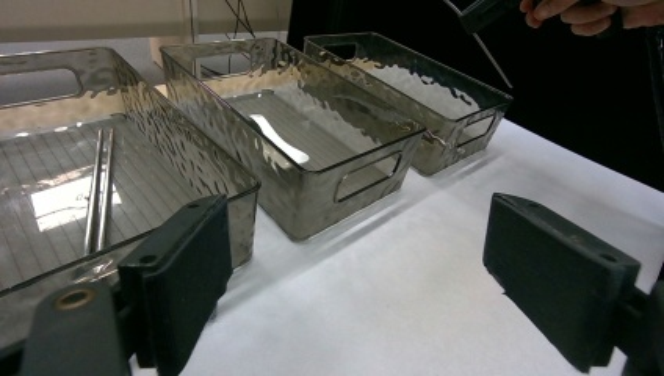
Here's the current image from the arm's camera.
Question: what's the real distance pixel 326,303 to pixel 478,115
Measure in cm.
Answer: 27.6 cm.

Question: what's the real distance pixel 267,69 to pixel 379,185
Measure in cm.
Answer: 26.1 cm.

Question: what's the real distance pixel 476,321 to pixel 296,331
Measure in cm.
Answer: 13.9 cm.

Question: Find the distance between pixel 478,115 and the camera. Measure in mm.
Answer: 386 mm.

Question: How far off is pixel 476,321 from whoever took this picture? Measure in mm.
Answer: 261 mm.

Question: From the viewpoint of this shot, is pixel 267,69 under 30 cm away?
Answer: Nope.

